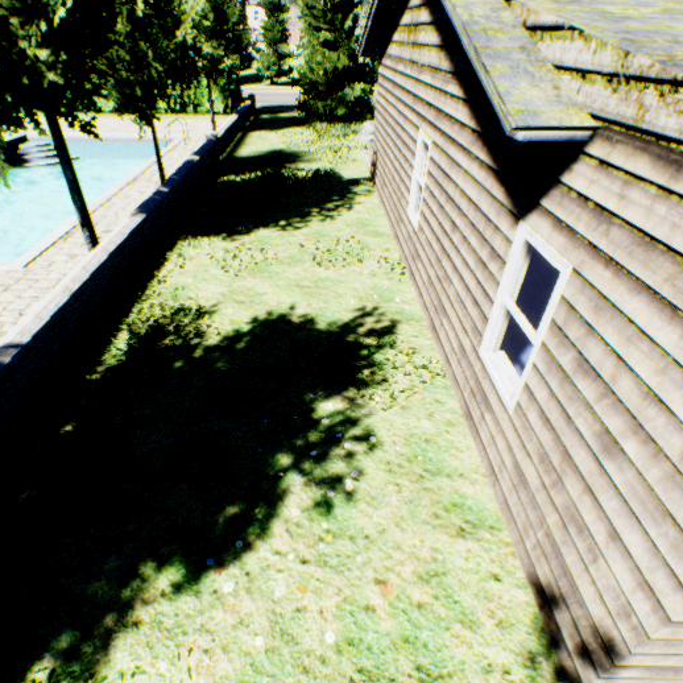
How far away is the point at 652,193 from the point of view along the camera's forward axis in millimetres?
2712

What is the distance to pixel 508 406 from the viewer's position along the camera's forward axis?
438cm

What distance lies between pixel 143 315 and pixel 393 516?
5.47 metres

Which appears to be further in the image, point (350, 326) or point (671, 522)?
point (350, 326)

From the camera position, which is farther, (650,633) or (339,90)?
(339,90)

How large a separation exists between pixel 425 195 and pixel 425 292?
1748 millimetres

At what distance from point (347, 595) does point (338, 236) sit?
8596mm

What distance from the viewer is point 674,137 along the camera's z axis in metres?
2.50

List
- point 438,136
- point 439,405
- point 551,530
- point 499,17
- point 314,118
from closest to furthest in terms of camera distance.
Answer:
point 551,530
point 499,17
point 439,405
point 438,136
point 314,118

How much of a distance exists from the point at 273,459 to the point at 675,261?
401 cm

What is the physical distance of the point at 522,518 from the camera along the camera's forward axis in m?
4.03

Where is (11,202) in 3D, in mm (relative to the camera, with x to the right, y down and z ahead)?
(-14068, -5892, 17375)

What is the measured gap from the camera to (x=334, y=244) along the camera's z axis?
1034cm

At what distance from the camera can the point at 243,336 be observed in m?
6.95

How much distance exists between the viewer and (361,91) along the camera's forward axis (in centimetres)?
2365

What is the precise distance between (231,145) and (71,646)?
20.0m

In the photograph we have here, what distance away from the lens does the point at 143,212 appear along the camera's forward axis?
9298mm

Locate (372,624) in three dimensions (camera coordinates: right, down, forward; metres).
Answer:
(0.26, 2.43, 3.50)

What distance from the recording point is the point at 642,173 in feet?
9.16

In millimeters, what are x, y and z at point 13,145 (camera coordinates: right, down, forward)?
(-15227, -9049, 19119)

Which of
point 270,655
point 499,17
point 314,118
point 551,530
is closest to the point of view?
point 270,655

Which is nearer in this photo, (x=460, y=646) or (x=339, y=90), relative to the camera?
(x=460, y=646)

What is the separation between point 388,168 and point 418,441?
8.79 metres
